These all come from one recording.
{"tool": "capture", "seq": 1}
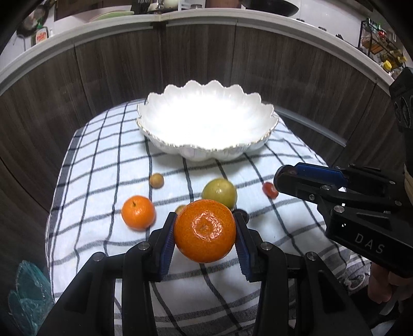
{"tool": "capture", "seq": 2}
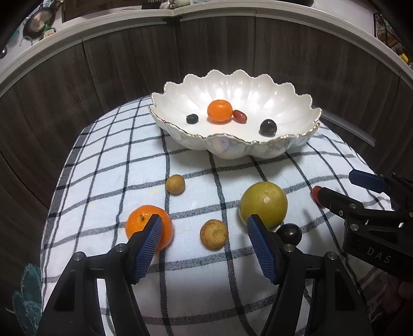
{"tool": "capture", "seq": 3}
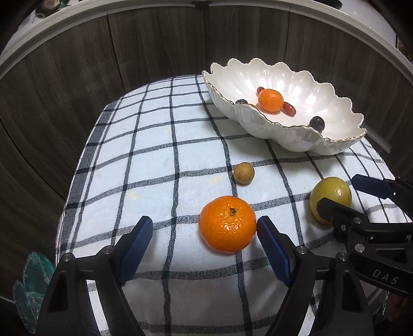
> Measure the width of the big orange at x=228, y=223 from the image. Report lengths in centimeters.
Around 4.4 centimeters across.
